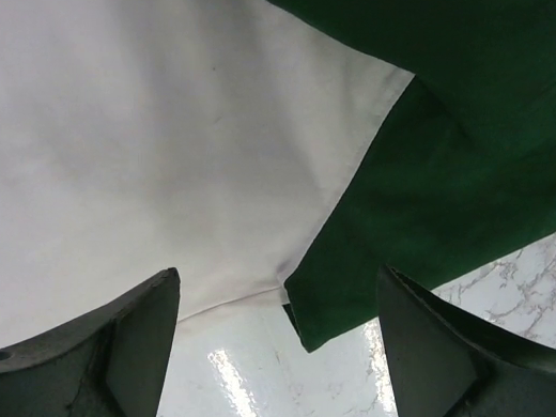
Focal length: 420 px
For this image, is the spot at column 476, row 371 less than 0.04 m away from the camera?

No.

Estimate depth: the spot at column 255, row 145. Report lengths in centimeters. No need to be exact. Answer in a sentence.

From the lens, the spot at column 255, row 145 is about 19 cm away.

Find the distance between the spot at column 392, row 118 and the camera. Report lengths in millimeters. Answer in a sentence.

The distance between the lens and the spot at column 392, row 118 is 190 mm.

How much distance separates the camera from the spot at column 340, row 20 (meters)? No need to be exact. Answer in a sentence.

The distance between the lens and the spot at column 340, row 20 is 0.16 m.

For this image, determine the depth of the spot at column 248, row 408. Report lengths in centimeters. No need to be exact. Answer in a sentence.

Looking through the camera, the spot at column 248, row 408 is about 25 cm away.

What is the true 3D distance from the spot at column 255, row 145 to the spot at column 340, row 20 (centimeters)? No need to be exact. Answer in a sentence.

As the crow flies, the spot at column 255, row 145 to the spot at column 340, row 20 is 6 cm.

